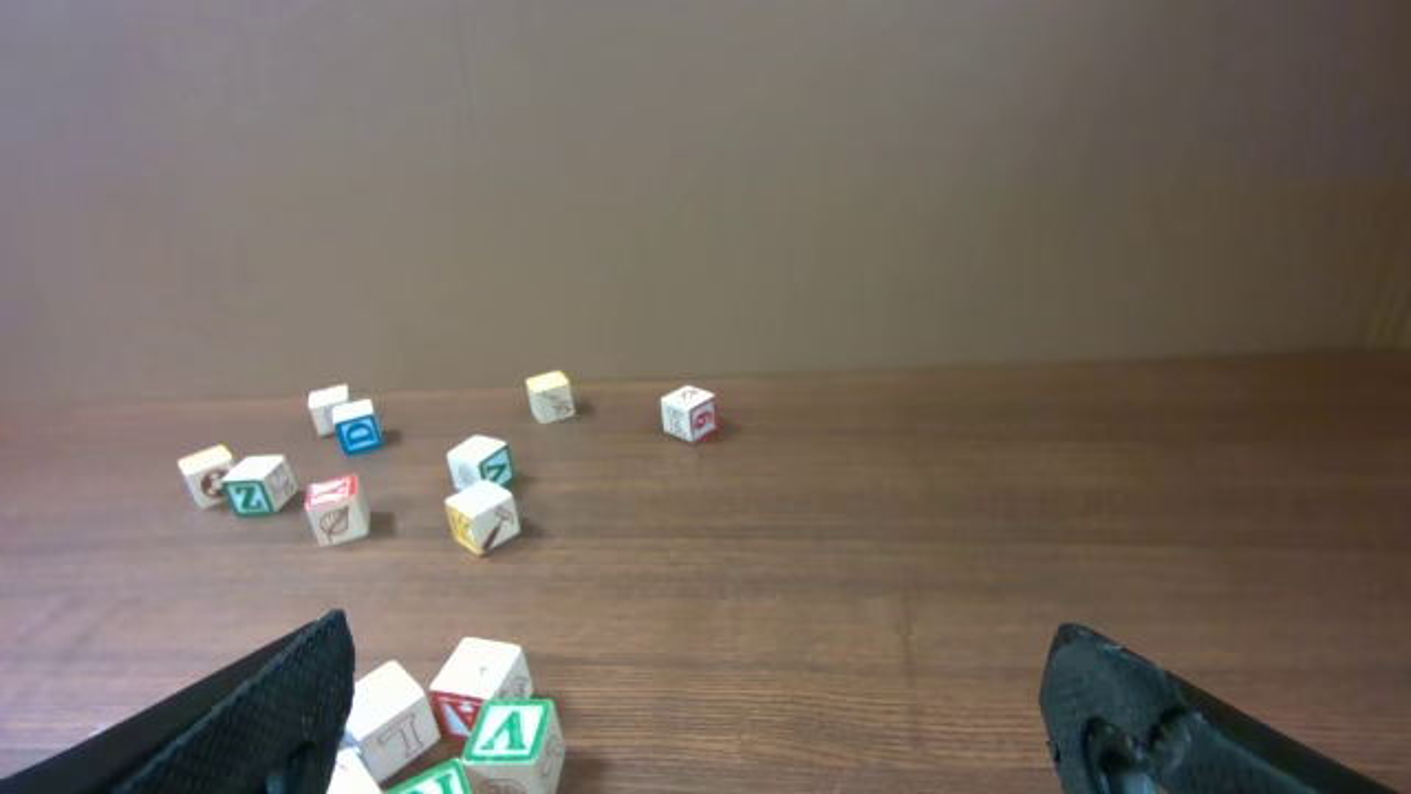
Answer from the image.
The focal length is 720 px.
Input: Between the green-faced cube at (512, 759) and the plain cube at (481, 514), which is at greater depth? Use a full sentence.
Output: Of the green-faced cube at (512, 759) and the plain cube at (481, 514), the more distant from the viewpoint is the plain cube.
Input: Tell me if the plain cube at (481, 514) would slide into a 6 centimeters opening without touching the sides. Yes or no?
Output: Yes
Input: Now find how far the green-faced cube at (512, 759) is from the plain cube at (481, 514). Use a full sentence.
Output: The segment joining the plain cube at (481, 514) and the green-faced cube at (512, 759) has a length of 17.9 centimeters.
